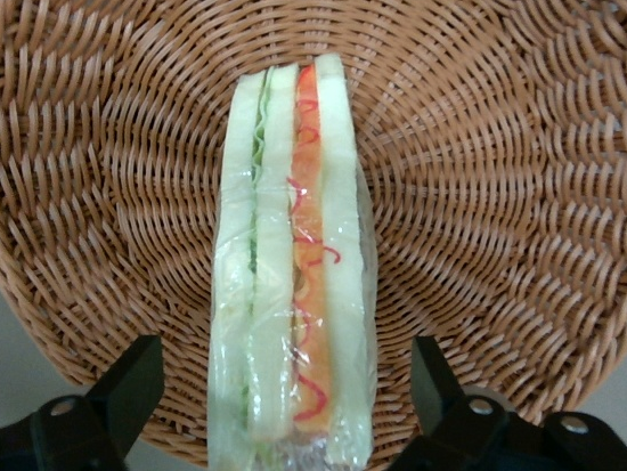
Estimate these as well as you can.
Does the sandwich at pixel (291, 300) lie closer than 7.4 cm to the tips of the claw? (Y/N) Y
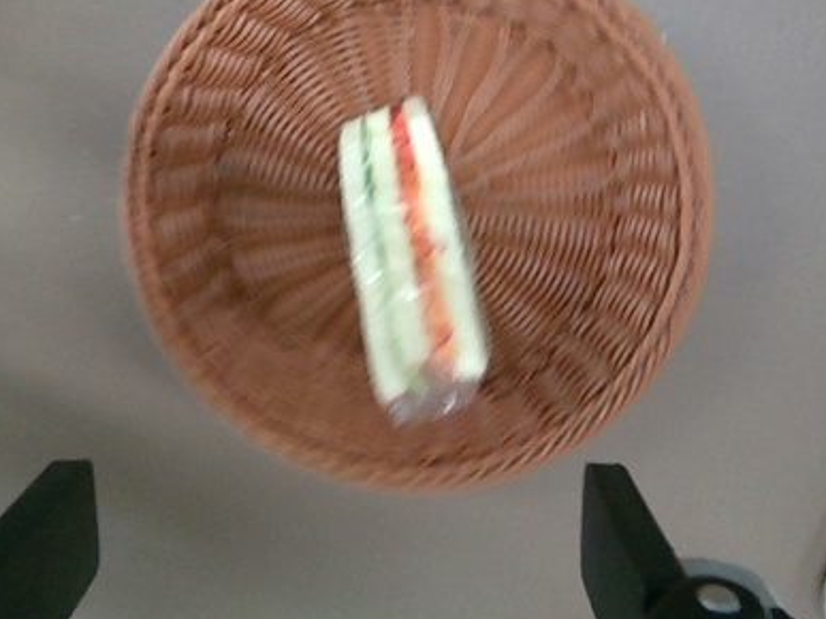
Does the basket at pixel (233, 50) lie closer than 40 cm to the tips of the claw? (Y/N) Y
